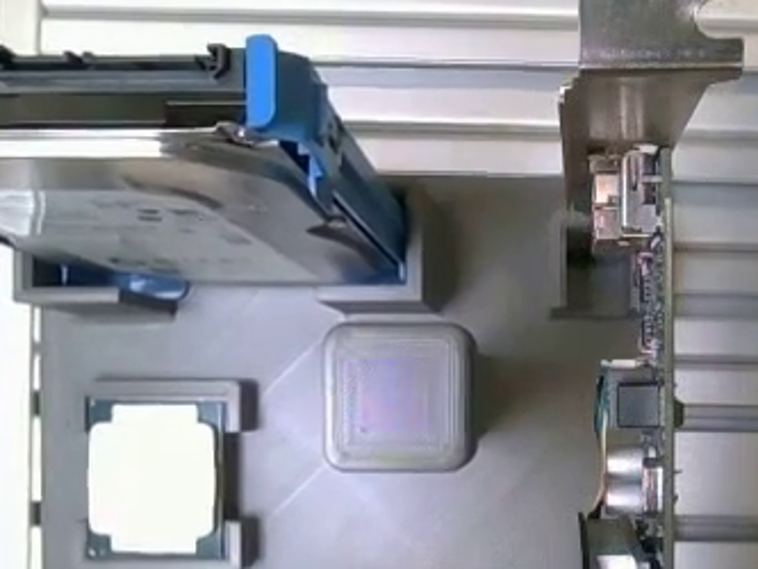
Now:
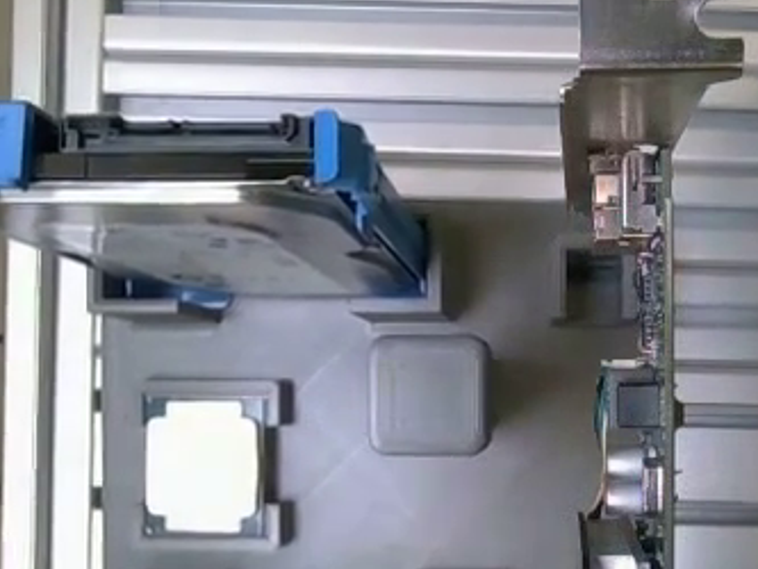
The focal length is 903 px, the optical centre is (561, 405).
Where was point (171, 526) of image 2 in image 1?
[118, 547]
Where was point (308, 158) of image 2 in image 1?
[241, 99]
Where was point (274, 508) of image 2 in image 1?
[235, 526]
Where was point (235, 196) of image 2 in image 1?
[156, 150]
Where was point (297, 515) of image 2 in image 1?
[261, 534]
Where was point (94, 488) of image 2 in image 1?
[33, 502]
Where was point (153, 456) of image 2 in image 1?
[97, 467]
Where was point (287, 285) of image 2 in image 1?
[246, 271]
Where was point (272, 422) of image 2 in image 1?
[232, 427]
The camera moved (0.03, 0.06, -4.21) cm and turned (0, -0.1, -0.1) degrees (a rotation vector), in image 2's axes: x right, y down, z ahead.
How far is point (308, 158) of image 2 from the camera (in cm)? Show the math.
Match in image 1: (241, 99)
Lens distortion: small
With the camera's turn undone = (241, 99) rotated by (0, 0.1, 0.1) degrees = (243, 99)
Disparity in x = 243 - 308 = -65 px
Pixels from centre = 243 - 561 = -318 px
Depth = (focal length * move right - pixels from centre * move ahead) / disparity = (903 * 0.03 - (-318) * (-4.21)) / (-65) = (27.09 - 1338.78) / (-65) = -1311.69 / (-65) = 20.2 cm
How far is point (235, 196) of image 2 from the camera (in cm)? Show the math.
Match in image 1: (156, 150)
Lens distortion: small
With the camera's turn undone = (156, 150) rotated by (0, 0.1, 0.1) degrees = (158, 149)
Disparity in x = 158 - 235 = -77 px
Pixels from centre = 158 - 561 = -403 px
Depth = (focal length * move right - pixels from centre * move ahead) / disparity = (903 * 0.03 - (-403) * (-4.21)) / (-77) = (27.09 - 1696.63) / (-77) = -1669.54 / (-77) = 21.7 cm
